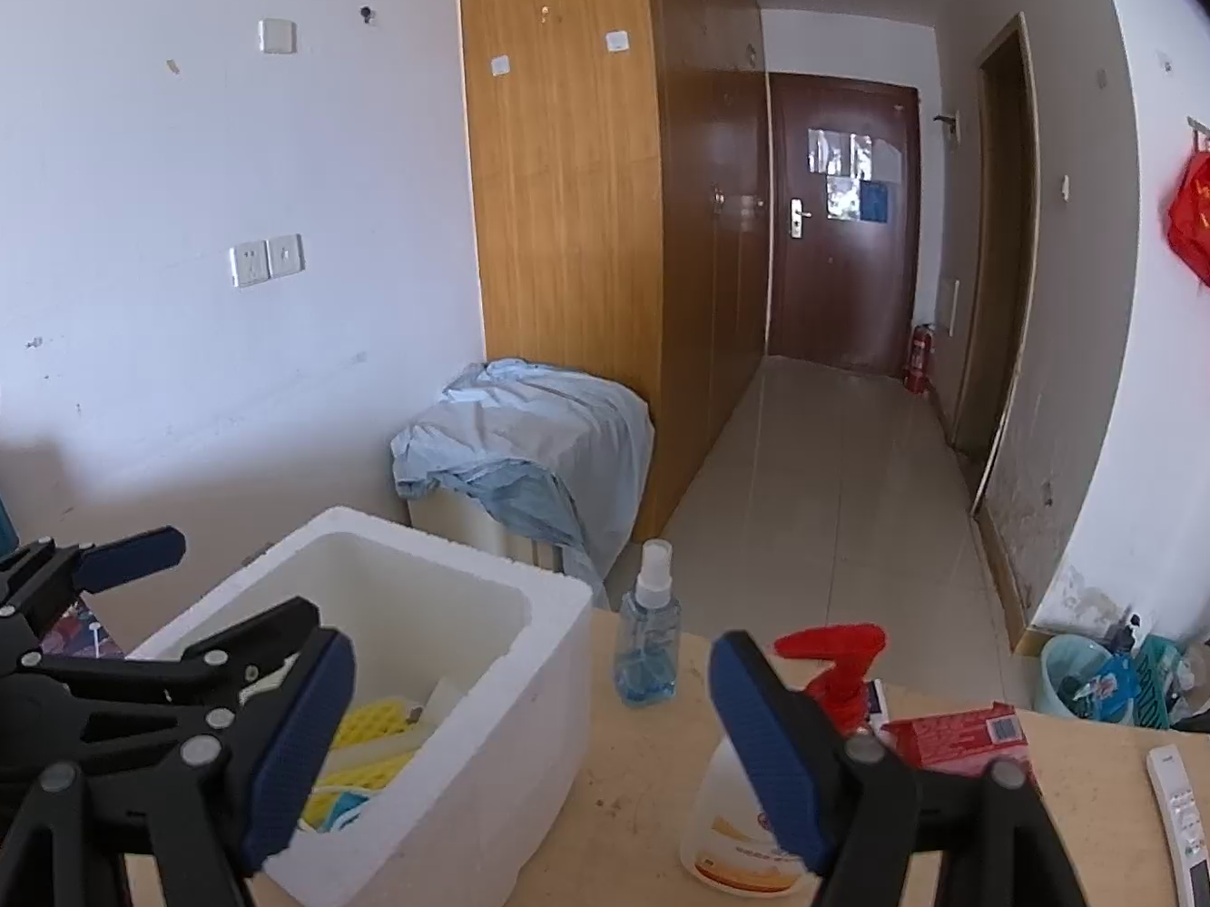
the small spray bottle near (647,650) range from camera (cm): 35.0
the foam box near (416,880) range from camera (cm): 15.4
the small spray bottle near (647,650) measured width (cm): 4.0
